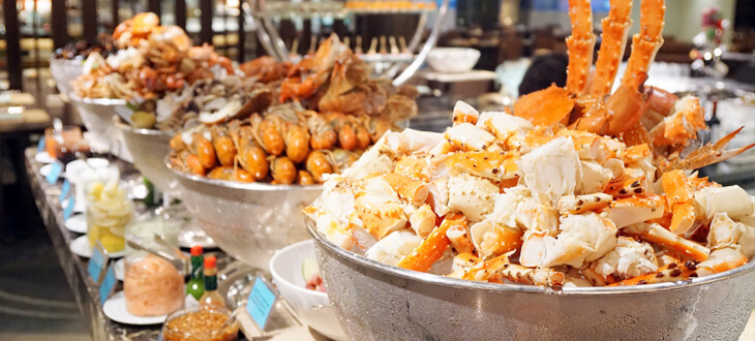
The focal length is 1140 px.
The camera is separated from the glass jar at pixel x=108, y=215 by 2.3 metres.
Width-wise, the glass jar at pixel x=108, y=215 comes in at 0.1 metres.
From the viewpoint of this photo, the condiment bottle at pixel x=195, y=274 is 1.9 metres away.
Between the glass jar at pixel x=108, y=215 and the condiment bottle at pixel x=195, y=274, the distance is 0.5 metres.
